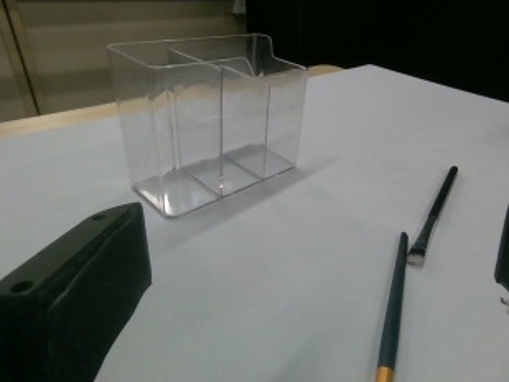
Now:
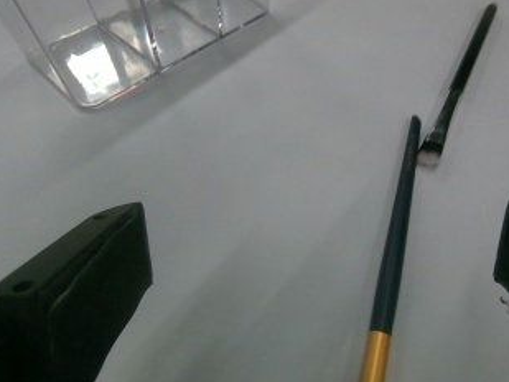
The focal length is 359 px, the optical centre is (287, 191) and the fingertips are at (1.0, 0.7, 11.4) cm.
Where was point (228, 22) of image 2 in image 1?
[268, 171]
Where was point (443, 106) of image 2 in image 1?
[424, 226]
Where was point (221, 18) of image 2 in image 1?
[264, 169]
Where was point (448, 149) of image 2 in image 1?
[430, 254]
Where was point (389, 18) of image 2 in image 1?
[380, 173]
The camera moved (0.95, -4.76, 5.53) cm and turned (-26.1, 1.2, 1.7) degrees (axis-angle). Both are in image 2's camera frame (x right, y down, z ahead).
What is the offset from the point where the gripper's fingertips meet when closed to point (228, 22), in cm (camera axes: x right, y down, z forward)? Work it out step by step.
Same point in image 1: (268, 171)
Lens distortion: small, but the point shifts too little to triangulate reliably
Depth ~ 19.8 cm
Right of the camera = (x - centre x) * depth / focal length = (228 - 287) * 19.8 / 359 = -3.3 cm
Down from the camera = (y - centre y) * depth / focal length = (22 - 191) * 19.8 / 359 = -9.3 cm
From the fingertips = (right, down, depth) - fingertips = (-3.3, -9.3, 19.8) - (1.0, 0.7, 11.4) = (-4.3, -10.0, 8.4) cm
Between the fingers? no
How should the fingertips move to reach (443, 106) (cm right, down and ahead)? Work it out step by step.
Same point in image 1: (424, 226)
Lens distortion: small
Corrected for the turn = (424, 226) rotated by (26.1, -1.2, -1.7) degrees = (422, 53)
Shift in y = 53 - 106 = -53 px
Pixels from centre = 53 - 191 = -138 px
Depth = (focal length * move down - pixels from centre * move ahead) / shift = (359 * (-4.76) - (-138) * 5.53) / (-53) = (-1708.84 - (-763.14)) / (-53) = -945.7 / (-53) = 17.8 cm
Right of the camera = (x - centre x) * depth / focal length = (443 - 287) * 17.8 / 359 = 7.7 cm
Down from the camera = (y - centre y) * depth / focal length = (106 - 191) * 17.8 / 359 = -4.2 cm
From the fingertips = (right, down, depth) - fingertips = (7.7, -4.2, 17.8) - (1.0, 0.7, 11.4) = (6.7, -4.9, 6.4) cm
Between the fingers? no
